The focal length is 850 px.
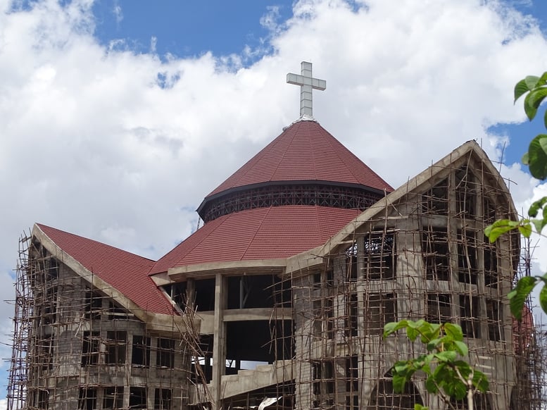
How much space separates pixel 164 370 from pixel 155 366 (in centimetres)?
49

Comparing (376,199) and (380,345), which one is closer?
(380,345)

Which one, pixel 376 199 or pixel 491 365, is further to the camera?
pixel 376 199

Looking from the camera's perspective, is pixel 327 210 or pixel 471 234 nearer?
pixel 471 234

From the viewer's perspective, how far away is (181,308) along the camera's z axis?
39312 mm

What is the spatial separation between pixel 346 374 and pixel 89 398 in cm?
1046

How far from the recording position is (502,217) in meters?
35.2

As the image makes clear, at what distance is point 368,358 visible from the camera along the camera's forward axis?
31781 mm

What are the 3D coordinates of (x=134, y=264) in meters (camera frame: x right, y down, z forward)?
(-6.75, 2.88, 41.25)

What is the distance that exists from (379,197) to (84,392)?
1710cm

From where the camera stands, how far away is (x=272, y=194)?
41531 millimetres

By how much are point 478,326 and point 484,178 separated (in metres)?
6.22

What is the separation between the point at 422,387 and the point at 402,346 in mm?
1645

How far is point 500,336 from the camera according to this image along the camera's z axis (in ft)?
108

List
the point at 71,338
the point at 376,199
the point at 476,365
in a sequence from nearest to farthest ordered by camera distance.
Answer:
the point at 476,365
the point at 71,338
the point at 376,199

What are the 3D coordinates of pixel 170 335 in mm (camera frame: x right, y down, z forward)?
(-4470, 5679, 37062)

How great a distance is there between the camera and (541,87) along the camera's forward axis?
795cm

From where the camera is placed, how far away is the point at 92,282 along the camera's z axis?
36156 mm

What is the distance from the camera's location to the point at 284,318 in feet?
117

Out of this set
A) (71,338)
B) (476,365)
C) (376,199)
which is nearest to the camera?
(476,365)

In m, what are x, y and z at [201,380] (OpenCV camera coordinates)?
(-3.12, 7.59, 37.00)

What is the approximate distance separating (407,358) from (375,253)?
14.4ft

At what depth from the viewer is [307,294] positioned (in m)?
35.1
